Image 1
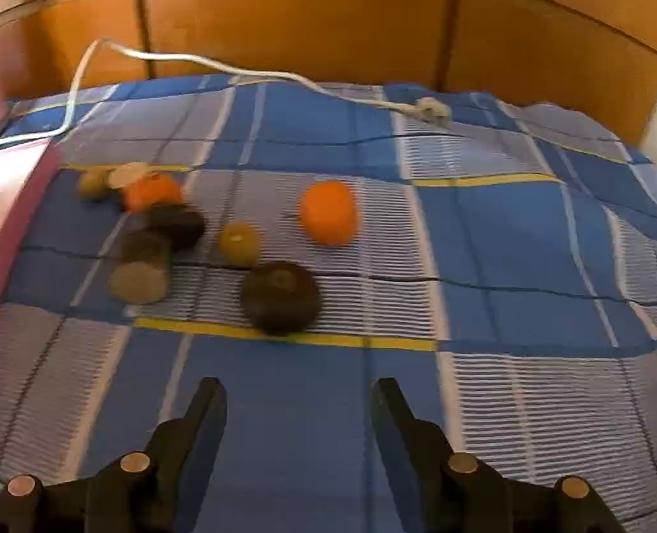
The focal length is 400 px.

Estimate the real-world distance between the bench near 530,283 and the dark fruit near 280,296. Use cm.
16.7cm
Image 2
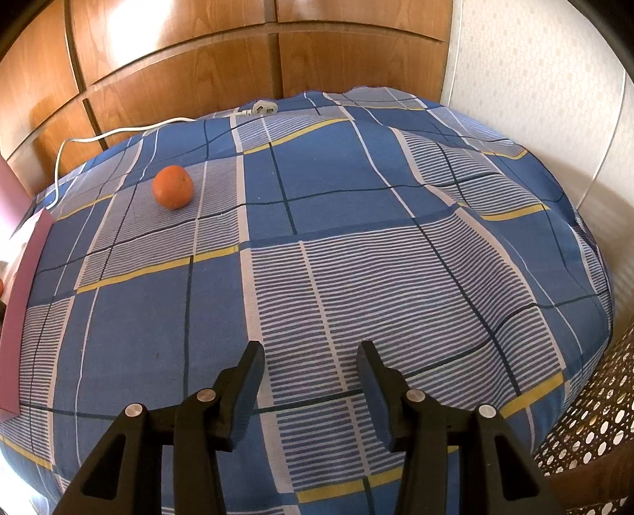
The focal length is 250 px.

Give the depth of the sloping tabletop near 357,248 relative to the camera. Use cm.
16.7cm
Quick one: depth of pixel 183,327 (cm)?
12.8cm
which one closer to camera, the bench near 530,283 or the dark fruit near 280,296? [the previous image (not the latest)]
The dark fruit
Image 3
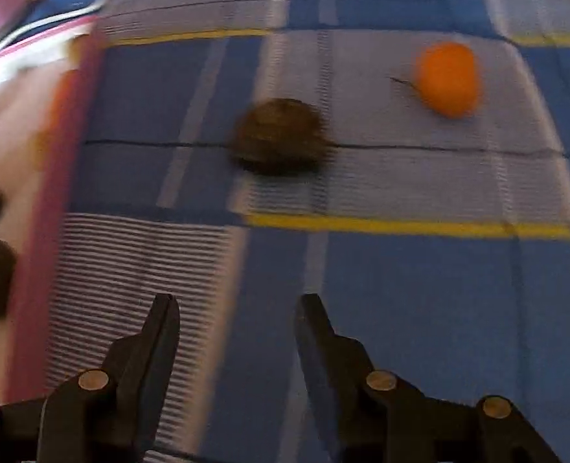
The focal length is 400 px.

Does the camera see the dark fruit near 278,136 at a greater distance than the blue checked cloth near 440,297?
Yes
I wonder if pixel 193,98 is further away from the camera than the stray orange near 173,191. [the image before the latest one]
Yes
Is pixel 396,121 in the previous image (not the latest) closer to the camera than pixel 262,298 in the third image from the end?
No
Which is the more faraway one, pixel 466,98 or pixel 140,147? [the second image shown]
Pixel 466,98
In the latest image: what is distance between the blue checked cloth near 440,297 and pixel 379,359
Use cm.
3.6cm
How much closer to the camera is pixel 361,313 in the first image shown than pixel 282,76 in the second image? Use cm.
17.7cm
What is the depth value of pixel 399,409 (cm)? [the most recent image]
7.1cm
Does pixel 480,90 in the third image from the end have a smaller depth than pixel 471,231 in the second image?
No
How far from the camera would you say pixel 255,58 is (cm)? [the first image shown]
44.9cm
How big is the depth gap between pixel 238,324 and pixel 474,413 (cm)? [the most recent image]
8.7cm
